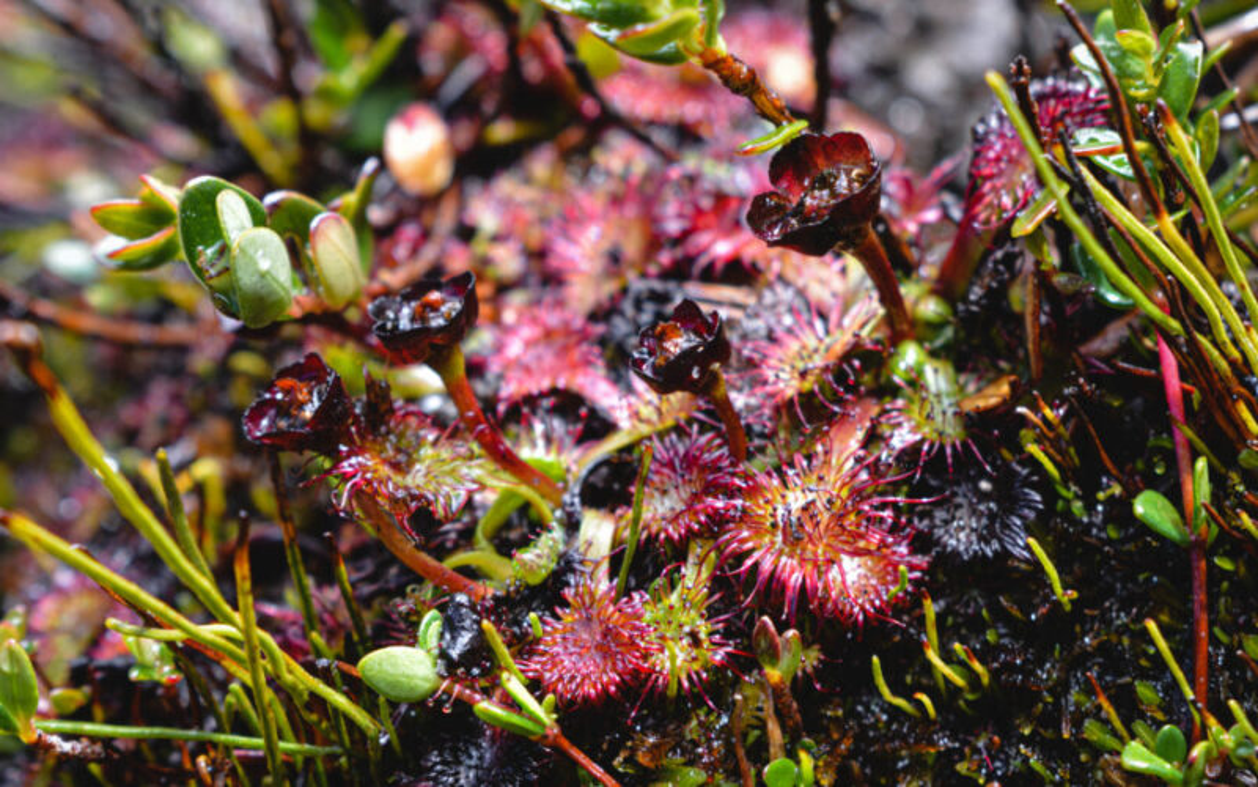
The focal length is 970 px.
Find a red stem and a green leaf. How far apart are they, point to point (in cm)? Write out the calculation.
Red stem: pixel (1195, 535), depth ~ 4.9 cm
Green leaf: pixel (209, 229), depth ~ 5.3 cm
Difference in the image plane ~ 5.4 cm
Depth difference = 5.3 - 4.9 = 0.4 cm
Distance = sqrt(difference in the image plane**2 + depth difference**2) = sqrt(5.4**2 + 0.4**2) = 5.4 cm
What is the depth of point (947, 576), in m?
0.056
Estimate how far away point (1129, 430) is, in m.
0.057
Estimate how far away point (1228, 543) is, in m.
0.051
